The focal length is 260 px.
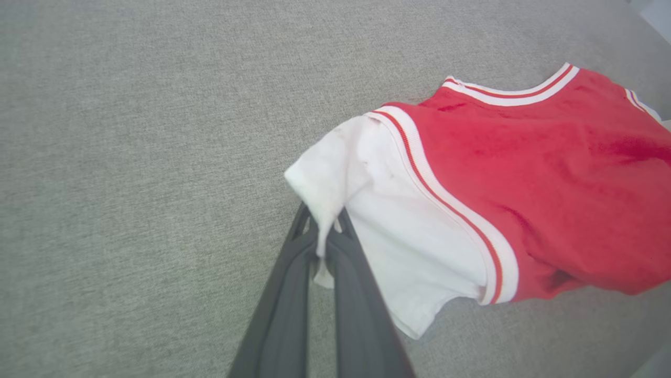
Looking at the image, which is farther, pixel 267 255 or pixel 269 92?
pixel 269 92

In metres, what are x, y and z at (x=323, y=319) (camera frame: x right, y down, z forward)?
(-0.006, 0.076, 0.140)

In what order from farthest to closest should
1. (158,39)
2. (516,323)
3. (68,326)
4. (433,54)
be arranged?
(433,54) → (158,39) → (516,323) → (68,326)

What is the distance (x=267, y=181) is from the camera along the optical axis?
0.160m

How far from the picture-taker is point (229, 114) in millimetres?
174

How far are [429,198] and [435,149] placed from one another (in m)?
0.036

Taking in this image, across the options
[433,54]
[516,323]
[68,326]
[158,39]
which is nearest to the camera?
[68,326]

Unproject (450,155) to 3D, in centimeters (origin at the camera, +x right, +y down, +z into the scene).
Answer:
(7.9, -1.7, 17.3)

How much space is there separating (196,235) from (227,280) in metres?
0.031

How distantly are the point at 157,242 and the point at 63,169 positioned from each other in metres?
0.077

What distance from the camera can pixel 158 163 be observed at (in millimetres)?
155

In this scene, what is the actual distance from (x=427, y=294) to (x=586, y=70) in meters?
0.276

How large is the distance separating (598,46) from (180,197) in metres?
0.462

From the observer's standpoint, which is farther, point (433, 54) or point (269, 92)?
point (433, 54)

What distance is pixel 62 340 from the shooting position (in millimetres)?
117

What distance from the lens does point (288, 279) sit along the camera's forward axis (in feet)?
0.218

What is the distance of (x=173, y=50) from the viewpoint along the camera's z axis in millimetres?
192

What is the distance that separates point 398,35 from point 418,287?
8.36 inches

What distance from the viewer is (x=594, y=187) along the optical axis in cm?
17.9

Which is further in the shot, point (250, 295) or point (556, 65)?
point (556, 65)

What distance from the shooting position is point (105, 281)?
12.8cm

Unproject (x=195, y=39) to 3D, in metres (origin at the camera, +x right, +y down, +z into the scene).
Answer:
(-0.110, -0.112, 0.199)

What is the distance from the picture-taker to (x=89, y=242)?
0.134 metres
